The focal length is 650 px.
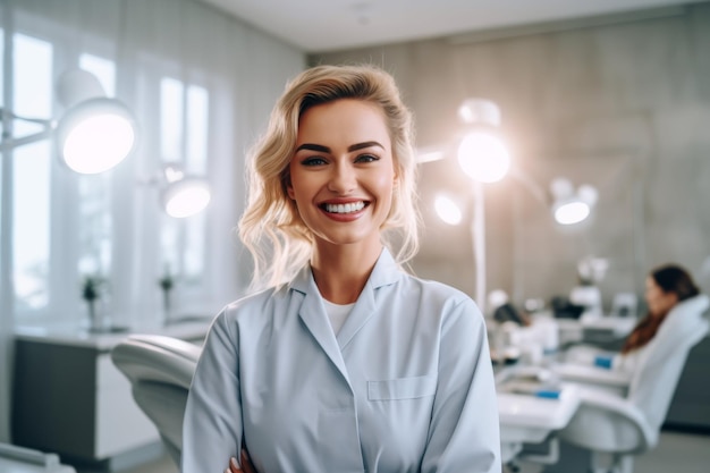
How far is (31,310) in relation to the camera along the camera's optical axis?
3.47 metres

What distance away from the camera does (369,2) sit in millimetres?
4645

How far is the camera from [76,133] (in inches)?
60.5

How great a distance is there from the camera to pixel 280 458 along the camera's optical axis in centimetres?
109

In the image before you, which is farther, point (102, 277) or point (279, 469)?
point (102, 277)

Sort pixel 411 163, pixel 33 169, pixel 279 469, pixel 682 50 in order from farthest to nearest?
pixel 682 50, pixel 33 169, pixel 411 163, pixel 279 469

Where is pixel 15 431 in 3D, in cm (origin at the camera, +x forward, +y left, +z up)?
(337, 176, -101)

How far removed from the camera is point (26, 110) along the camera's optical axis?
3.38 meters

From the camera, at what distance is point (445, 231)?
546 cm

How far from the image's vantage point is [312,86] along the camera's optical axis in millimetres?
1156

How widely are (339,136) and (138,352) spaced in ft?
2.30

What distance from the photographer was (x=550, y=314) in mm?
4539

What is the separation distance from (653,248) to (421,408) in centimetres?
408

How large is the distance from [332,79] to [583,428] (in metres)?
1.99

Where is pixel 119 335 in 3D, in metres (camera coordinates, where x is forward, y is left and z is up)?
(3.39, 1.22, -0.51)

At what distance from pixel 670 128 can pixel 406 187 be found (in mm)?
4010

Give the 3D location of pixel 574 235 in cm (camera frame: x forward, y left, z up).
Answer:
(487, -164, 1)

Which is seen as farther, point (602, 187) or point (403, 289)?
point (602, 187)

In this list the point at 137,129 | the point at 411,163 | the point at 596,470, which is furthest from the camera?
the point at 596,470

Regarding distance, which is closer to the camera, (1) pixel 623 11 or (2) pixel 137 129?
(2) pixel 137 129

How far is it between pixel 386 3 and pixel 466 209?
7.80ft

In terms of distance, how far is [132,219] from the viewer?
3979 millimetres

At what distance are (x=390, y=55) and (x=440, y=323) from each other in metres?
4.87
